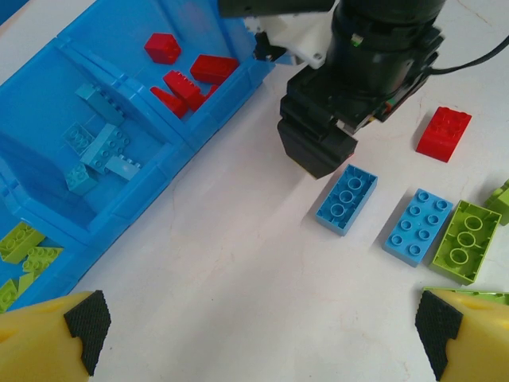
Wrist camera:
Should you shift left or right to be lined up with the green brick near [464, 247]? Right
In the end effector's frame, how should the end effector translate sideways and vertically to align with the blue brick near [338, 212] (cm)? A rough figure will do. Right by 8 centimetres, down by 8 centimetres
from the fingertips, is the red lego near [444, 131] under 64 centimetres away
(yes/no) Yes
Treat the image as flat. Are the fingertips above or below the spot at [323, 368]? Above
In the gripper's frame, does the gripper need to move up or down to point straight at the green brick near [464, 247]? Down
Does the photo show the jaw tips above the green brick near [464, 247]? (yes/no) No
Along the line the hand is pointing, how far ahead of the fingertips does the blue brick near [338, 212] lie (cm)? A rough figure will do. Around 20 centimetres
